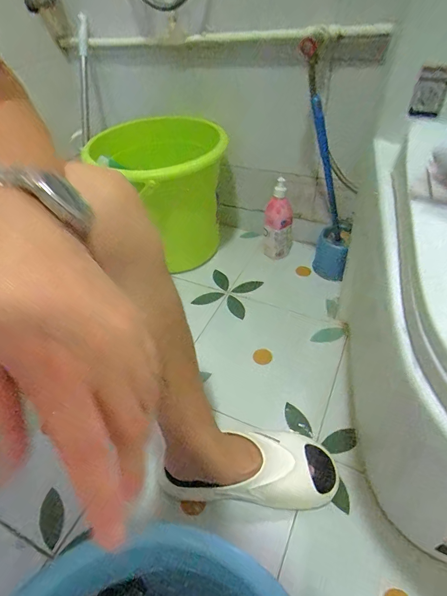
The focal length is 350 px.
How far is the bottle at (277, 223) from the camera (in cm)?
90.8
